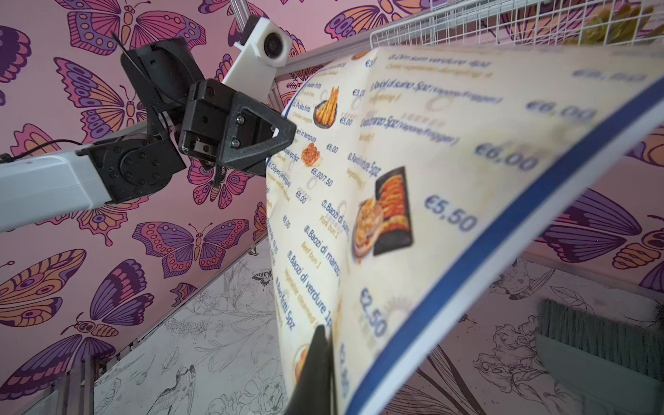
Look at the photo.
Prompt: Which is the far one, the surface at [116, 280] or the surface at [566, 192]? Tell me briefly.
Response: The surface at [116, 280] is further away.

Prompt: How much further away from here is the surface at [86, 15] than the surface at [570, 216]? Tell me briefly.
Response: Estimated 0.065 m.

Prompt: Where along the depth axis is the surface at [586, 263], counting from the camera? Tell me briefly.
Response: It's 0.421 m away.

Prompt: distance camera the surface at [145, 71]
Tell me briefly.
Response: That's 0.241 m.

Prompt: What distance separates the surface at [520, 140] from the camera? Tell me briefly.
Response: Looks like 0.055 m.

